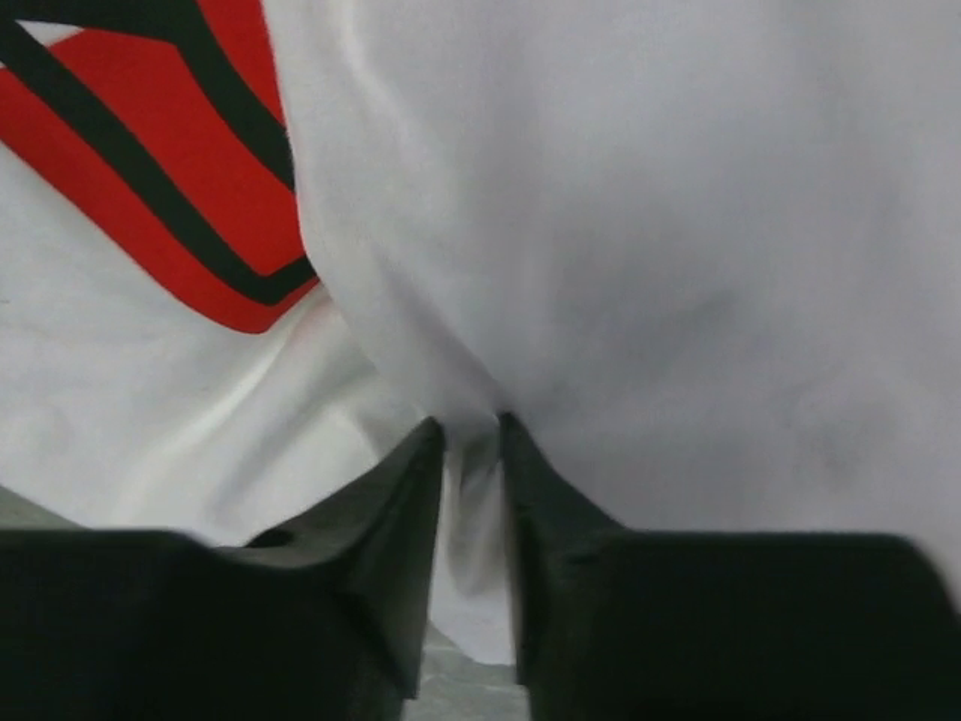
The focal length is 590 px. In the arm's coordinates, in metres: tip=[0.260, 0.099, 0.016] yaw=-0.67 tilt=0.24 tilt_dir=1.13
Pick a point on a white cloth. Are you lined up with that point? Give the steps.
White cloth: pixel (655, 229)
Going straight down, the gripper lands at: (471, 430)
Offset right in the image ≈ 0.038 m
Offset up in the image ≈ 0.055 m
Image right, in the arm's axes = (cos(yaw), sin(yaw)) = (cos(-0.67), sin(-0.67)) = (0.784, -0.621)
Image up, in the arm's axes = (-sin(yaw), cos(yaw)) = (0.621, 0.784)
Move = offset right × image right + offset up × image up = 0.038 × (0.784, -0.621) + 0.055 × (0.621, 0.784) = (0.064, 0.020) m
Target = tip + move = (0.260, 0.099) + (0.064, 0.020) = (0.324, 0.119) m
Length of the move = √(0.064² + 0.020²) = 0.067 m
Lined up (within 0.02 m)? 0.067 ≥ 0.02, so no
